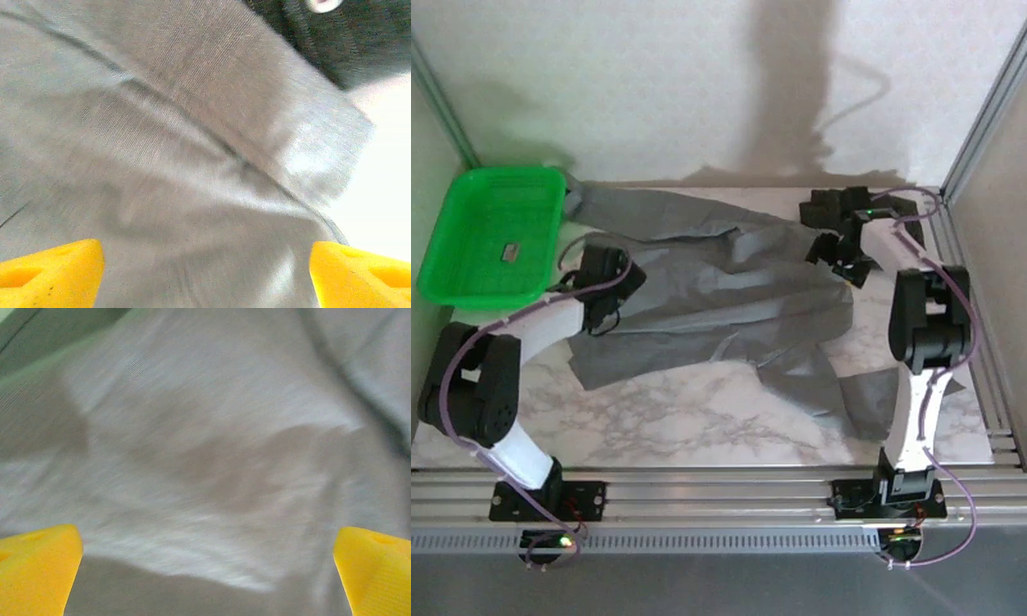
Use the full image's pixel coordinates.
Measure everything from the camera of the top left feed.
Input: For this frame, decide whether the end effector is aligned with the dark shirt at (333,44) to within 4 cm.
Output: no
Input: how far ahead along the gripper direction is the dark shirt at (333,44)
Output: 3.2 cm
